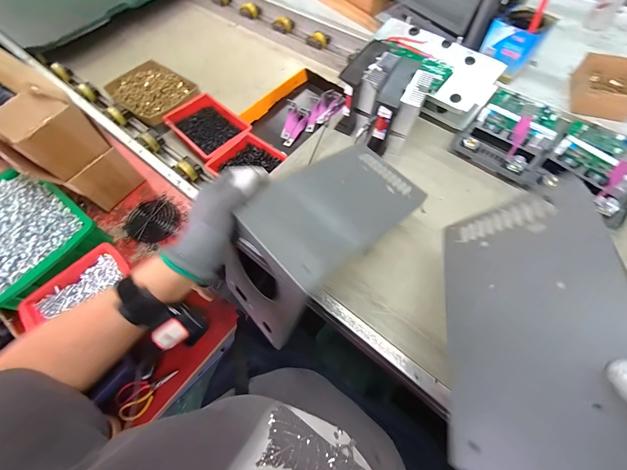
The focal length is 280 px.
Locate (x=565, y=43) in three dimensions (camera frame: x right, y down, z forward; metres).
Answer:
(0.657, -0.501, 0.724)

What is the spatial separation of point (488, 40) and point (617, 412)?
2.342 feet

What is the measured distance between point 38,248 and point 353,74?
588mm

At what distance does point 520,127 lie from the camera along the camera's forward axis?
47.5cm

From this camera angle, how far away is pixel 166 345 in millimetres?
325

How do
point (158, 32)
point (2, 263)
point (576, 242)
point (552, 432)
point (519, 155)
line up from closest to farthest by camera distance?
point (552, 432) < point (576, 242) < point (2, 263) < point (519, 155) < point (158, 32)

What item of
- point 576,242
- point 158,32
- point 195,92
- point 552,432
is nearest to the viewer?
point 552,432

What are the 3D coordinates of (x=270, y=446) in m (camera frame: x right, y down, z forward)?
(-0.036, 0.173, 0.227)

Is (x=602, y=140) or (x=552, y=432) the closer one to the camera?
(x=552, y=432)

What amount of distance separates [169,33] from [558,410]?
130.2 centimetres

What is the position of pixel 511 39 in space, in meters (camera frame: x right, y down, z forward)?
(0.416, -0.412, 0.584)

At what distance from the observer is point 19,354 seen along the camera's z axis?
0.270m

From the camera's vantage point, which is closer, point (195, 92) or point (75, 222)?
point (75, 222)

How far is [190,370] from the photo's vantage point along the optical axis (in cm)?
79.3

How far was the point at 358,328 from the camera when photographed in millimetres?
416

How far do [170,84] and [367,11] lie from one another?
1.916 ft

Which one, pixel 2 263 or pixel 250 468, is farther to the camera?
pixel 2 263

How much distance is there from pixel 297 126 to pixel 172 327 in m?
0.546

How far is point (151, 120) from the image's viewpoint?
2.230ft

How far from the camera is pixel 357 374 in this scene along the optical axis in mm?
1021

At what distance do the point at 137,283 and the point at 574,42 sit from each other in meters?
1.109

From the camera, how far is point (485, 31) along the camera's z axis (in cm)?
62.2

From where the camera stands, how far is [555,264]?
0.867 feet
